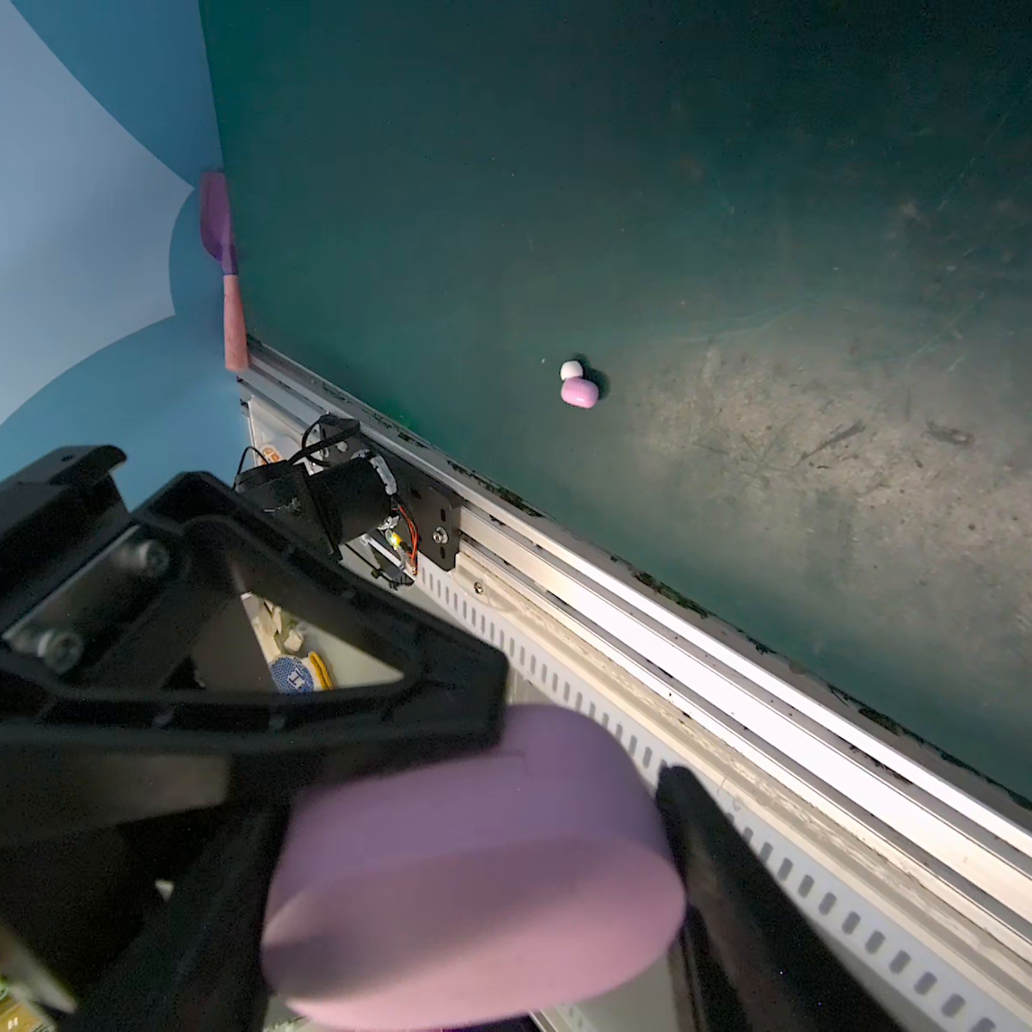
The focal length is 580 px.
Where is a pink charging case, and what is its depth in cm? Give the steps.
Position in the image: (477, 893)
Opposite edges: (264, 973), (655, 808)
Size in the image = √((655 - 264)² + (973 - 808)²) = 424 px
Real size ≈ 5.6 cm
Distance from the camera = focal length · real size / size in the image = 580 · 5.6 / 424 = 7.7 cm
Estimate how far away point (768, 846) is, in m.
0.327
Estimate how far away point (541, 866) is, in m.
0.073
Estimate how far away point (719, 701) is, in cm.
32.4
